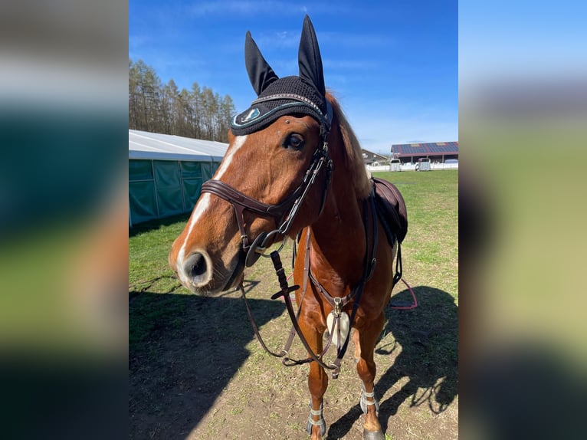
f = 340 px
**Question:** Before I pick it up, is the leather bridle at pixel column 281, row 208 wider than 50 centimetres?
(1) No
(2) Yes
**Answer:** (1) No

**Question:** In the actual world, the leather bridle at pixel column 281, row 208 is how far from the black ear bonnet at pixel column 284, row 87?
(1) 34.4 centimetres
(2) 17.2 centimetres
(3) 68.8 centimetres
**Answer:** (1) 34.4 centimetres

